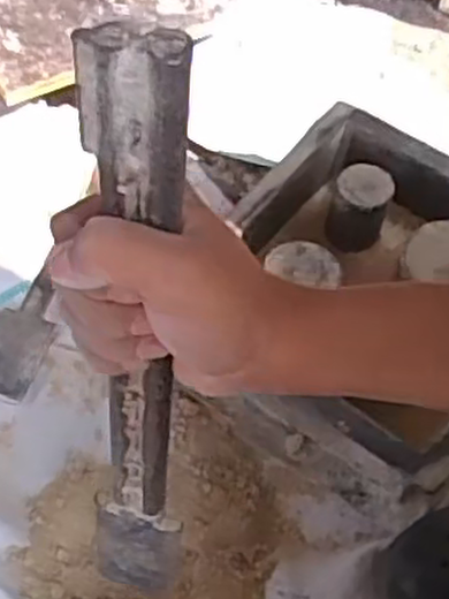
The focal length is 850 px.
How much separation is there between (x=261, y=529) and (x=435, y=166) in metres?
0.31

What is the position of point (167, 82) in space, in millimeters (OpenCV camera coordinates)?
(-18, -65, 260)

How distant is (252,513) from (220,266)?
400mm

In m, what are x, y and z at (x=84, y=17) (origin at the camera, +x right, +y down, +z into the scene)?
(-0.138, -0.275, 0.836)

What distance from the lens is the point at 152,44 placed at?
254mm

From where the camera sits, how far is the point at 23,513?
64.9 centimetres

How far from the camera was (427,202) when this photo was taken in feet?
2.31

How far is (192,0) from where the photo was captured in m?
0.86

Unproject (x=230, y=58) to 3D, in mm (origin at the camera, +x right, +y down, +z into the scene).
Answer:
(4, -241, 872)

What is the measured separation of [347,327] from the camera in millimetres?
338

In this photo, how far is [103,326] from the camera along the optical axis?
33.4cm

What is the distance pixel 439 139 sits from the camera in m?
0.87

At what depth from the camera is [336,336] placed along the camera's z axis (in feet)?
1.10

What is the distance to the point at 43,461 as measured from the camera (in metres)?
0.68
